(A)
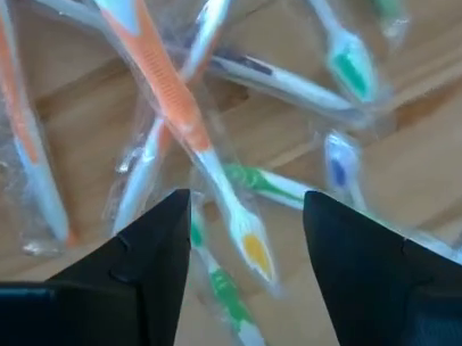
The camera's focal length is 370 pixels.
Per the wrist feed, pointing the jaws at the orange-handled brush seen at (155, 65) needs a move up.
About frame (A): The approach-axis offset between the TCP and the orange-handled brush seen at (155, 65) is 3 centimeters.
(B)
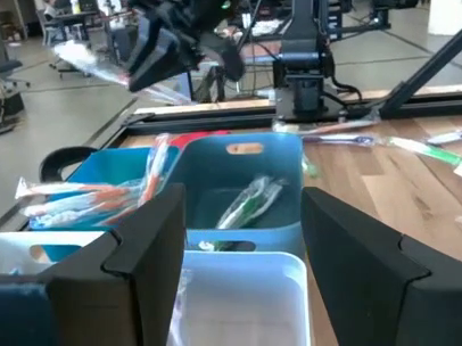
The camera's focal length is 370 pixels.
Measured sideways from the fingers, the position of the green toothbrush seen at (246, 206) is 3 centimeters to the right.
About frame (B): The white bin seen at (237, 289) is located 21 centimeters from the end effector's fingertips.
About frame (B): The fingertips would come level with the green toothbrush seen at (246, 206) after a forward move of 28 centimeters.
